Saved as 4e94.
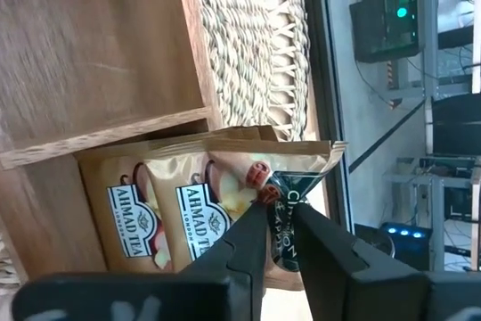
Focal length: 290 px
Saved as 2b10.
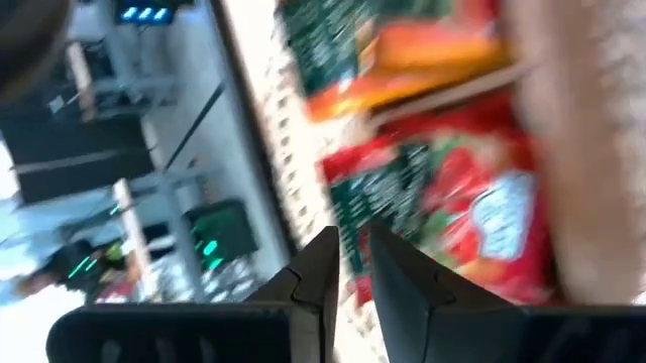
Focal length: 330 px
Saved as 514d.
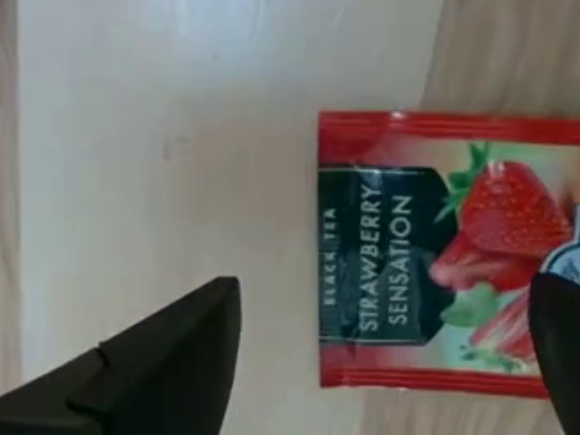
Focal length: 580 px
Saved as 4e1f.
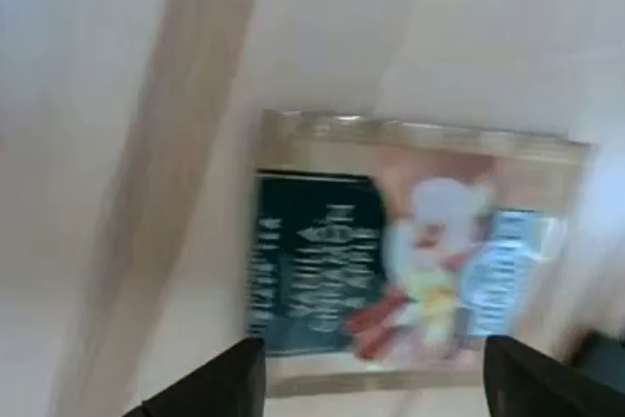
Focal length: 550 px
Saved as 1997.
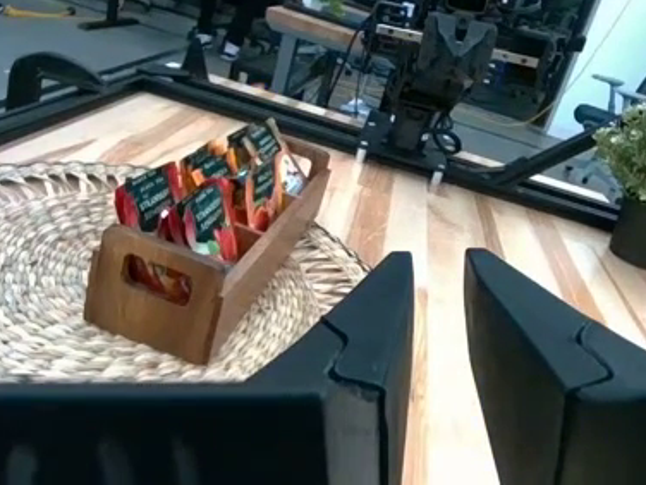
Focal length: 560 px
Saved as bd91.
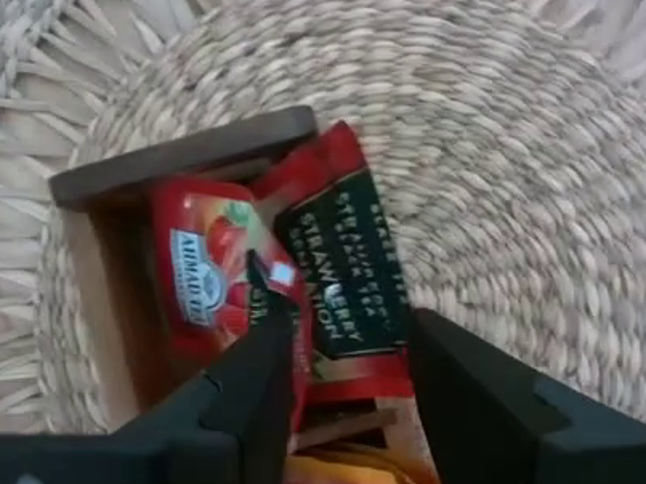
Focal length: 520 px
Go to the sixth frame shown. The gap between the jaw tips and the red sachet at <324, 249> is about 23 millimeters.
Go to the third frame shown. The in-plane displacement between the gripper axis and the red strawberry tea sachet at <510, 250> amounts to 28 millimeters to the right and 4 millimeters up.
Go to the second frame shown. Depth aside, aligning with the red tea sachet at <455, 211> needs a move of 37 millimeters to the right and 6 millimeters up.
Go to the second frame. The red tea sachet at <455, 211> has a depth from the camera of 118 millimeters.
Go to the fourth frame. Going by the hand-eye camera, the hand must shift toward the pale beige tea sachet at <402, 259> up.
